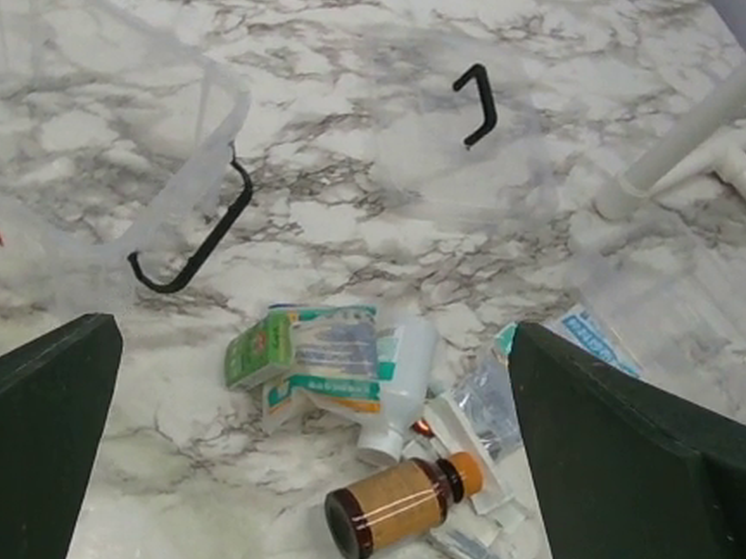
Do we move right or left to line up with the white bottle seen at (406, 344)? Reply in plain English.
The white bottle seen at (406, 344) lies to the gripper's right.
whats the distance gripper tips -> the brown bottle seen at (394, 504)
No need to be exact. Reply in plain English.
Measured from the fingertips, the brown bottle seen at (394, 504) is 0.29 metres away.
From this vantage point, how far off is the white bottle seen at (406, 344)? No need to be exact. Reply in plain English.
The depth of the white bottle seen at (406, 344) is 0.46 metres.
